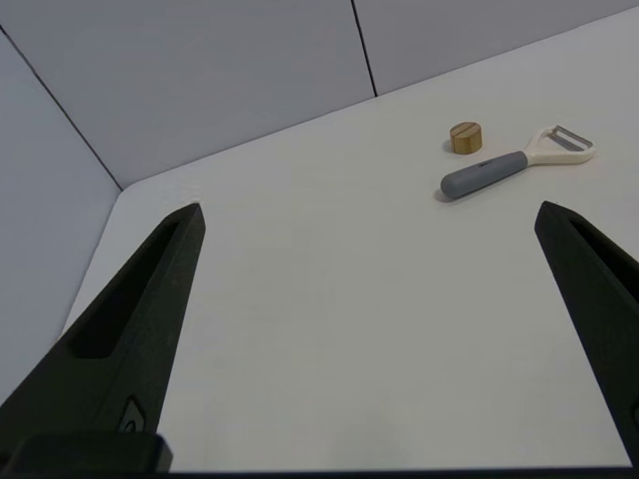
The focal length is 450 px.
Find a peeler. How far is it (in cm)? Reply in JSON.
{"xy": [462, 181], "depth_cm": 41.4}
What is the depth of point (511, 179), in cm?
42.7
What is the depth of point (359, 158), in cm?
53.5
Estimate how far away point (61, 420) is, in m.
0.063
